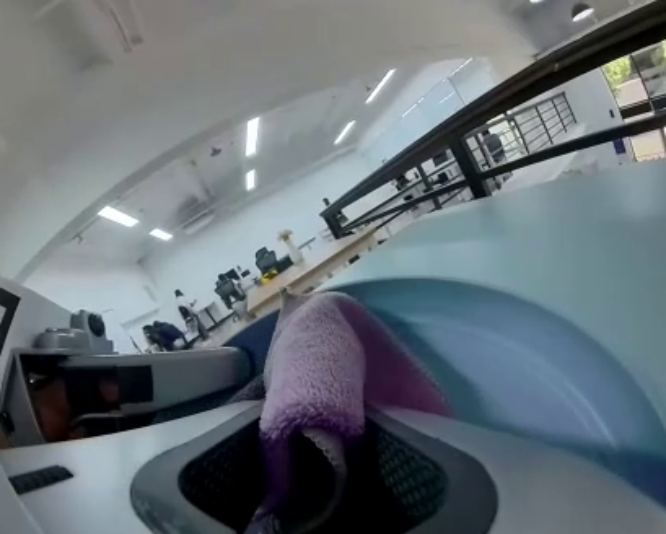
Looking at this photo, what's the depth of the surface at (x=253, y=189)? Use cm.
Estimated at 585.3 cm.
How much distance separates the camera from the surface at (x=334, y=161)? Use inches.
246.3 in.
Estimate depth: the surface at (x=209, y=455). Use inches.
2.3 in, roughly.
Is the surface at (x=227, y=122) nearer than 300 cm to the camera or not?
yes
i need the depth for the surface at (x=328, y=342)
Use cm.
Depth: 10.0 cm.
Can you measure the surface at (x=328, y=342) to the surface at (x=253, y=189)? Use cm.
It comes to 640.7 cm.
